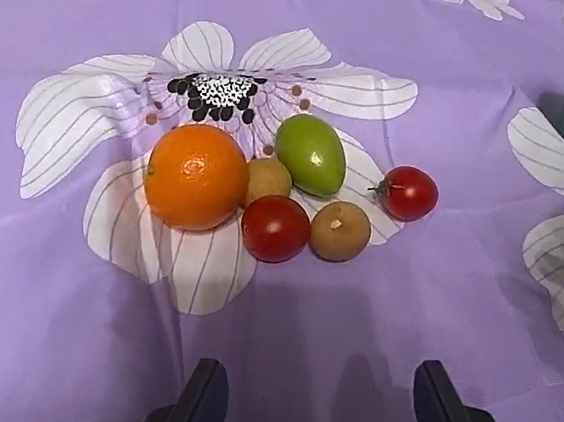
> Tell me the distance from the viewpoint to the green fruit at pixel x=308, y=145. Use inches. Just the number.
8.1
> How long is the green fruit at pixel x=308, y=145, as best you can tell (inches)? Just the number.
1.7
